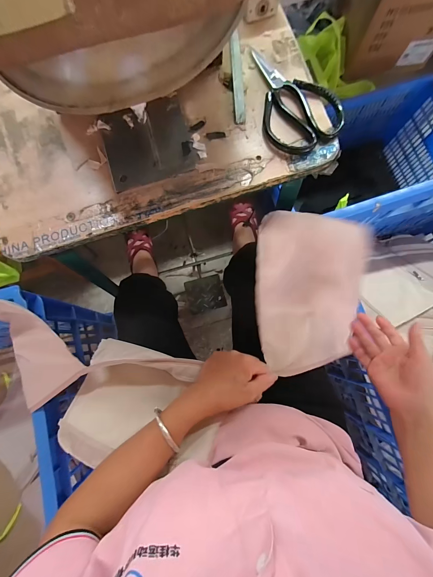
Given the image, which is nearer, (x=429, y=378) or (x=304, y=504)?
(x=304, y=504)

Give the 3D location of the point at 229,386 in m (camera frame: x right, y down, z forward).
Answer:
(0.017, 0.133, 0.354)

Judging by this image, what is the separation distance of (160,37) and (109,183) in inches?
8.52

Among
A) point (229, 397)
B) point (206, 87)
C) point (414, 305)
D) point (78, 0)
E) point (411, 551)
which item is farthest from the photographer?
point (414, 305)

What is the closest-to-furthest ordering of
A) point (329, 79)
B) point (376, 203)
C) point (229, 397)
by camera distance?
point (229, 397) < point (376, 203) < point (329, 79)

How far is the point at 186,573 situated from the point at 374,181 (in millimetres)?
1294

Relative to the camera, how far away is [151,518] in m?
0.228

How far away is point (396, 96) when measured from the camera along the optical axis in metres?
0.915

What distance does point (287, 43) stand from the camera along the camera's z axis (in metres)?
0.397

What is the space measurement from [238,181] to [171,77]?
0.606 feet

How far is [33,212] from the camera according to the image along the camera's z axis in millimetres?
361

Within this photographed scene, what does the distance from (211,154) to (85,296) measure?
0.931m

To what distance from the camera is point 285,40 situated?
15.66 inches

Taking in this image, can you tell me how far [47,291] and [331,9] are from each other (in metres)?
1.427

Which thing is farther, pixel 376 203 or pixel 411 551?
pixel 376 203

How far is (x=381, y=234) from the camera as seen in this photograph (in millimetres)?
915

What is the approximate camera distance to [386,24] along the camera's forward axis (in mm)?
833

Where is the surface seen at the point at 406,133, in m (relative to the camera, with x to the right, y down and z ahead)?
(0.696, -0.569, 1.026)

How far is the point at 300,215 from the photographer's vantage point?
441 mm

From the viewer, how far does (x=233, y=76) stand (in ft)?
1.269

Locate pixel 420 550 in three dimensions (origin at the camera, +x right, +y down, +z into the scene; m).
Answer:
(0.142, 0.184, 0.188)

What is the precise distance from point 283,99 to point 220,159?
0.120m

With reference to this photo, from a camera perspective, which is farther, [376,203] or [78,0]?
[376,203]
